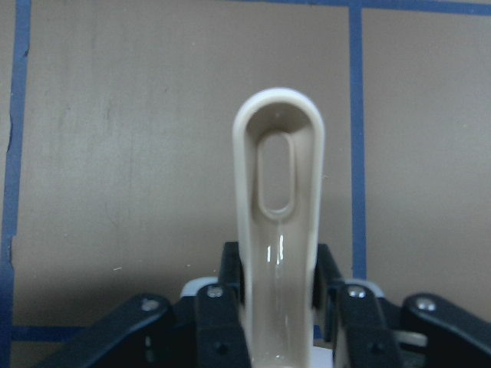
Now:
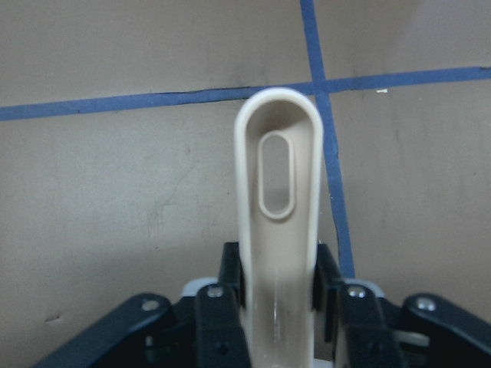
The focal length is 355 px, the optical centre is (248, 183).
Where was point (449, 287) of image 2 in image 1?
[117, 199]
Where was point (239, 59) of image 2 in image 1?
out of view
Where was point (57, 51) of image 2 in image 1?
out of view
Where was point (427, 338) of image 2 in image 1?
on the gripper
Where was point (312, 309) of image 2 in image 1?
moved
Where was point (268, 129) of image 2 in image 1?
moved
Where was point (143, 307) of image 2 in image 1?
on the gripper
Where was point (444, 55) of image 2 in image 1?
out of view
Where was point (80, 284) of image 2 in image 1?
out of view
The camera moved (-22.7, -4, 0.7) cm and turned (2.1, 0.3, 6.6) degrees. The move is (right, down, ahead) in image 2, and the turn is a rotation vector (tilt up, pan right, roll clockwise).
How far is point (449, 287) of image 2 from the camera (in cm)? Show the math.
In image 1: (117, 199)
Lens distortion: small
Corrected for the turn = (117, 199) rotated by (-2.1, -0.3, -6.6) degrees = (118, 227)
Disparity in x = 118 - 449 = -331 px
Pixels from centre = 118 - 248 = -130 px
Depth = (focal length × move right - pixels from centre × move ahead) / disparity = (355 × (-22.7) - (-130) × 0.7) / (-331) = (-8058.5 - (-91)) / (-331) = -7967.5 / (-331) = 24.1 cm
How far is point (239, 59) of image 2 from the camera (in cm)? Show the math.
In image 1: out of view, so can't triangulate
Depth ≈ 27.0 cm
